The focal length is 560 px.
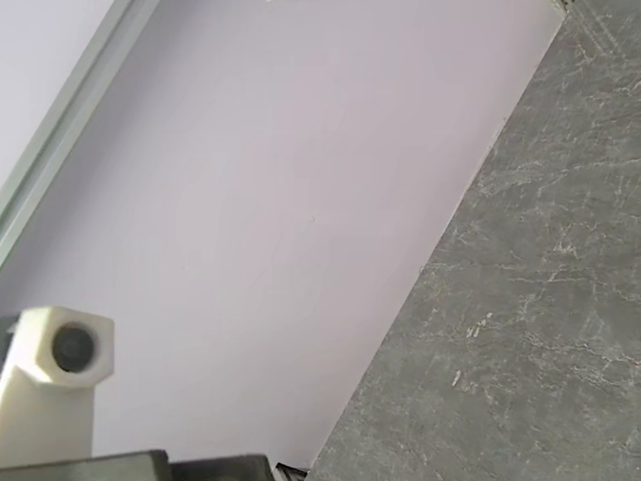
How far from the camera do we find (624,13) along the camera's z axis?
60.0cm

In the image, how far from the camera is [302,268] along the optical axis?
700 millimetres

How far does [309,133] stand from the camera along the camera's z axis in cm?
68.4

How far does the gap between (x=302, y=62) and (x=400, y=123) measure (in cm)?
13.0

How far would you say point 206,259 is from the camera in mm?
673

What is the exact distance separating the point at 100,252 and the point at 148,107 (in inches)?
5.74

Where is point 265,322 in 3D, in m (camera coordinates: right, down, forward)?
(-0.058, 0.093, 0.698)

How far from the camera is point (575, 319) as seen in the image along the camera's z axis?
44.5cm

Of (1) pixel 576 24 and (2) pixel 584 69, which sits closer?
(2) pixel 584 69

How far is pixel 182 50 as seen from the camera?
64.3 cm

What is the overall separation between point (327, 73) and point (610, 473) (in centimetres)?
50.7

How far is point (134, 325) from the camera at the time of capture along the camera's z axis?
2.179ft

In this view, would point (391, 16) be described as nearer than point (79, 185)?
No

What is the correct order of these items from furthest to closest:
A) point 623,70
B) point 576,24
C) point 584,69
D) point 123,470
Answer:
point 576,24
point 584,69
point 623,70
point 123,470

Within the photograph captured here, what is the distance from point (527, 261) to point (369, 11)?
337 millimetres

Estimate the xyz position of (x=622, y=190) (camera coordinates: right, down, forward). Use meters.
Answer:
(0.275, -0.046, 0.470)

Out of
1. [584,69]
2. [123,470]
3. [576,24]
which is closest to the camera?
[123,470]

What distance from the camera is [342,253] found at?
711mm

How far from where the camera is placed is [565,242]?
0.502 metres

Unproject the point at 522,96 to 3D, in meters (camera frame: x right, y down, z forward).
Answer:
(0.259, -0.172, 0.695)

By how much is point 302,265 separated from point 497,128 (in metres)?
0.317

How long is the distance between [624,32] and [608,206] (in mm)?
221
